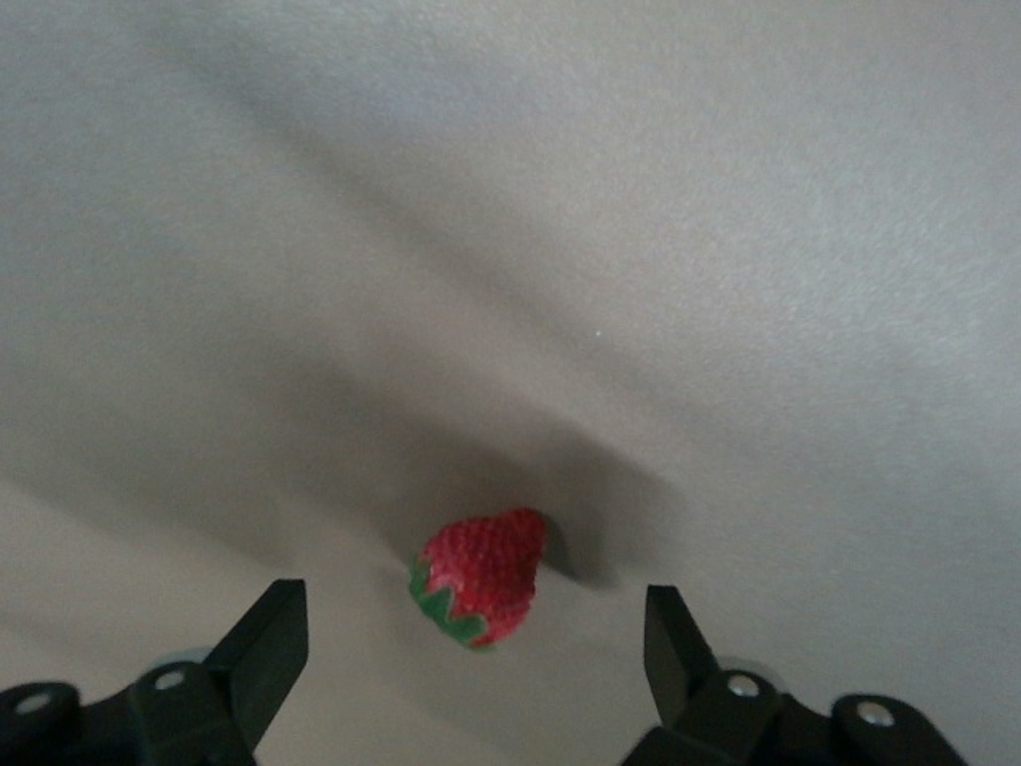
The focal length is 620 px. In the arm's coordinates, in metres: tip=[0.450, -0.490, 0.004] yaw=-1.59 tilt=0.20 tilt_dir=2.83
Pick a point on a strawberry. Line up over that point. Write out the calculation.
Strawberry: pixel (473, 573)
Where the gripper would land: (476, 623)
Gap right in the image ~ 0.002 m
Gap up in the image ~ 0.022 m
Image right, in the arm's axes = (cos(yaw), sin(yaw)) = (cos(-1.59), sin(-1.59)) = (-0.019, -1.000)
Image up, in the arm's axes = (-sin(yaw), cos(yaw)) = (1.000, -0.019)
Move = gap right * image right + gap up * image up = 0.002 * (-0.019, -1.000) + 0.022 * (1.000, -0.019) = (0.022, -0.002) m
Target = tip + move = (0.450, -0.490) + (0.022, -0.002) = (0.472, -0.492) m
Length of the move = sqrt(0.022**2 + (-0.002)**2) = 0.022 m
Lined up to begin with (within 0.02 m)? 0.022 >= 0.02, so no
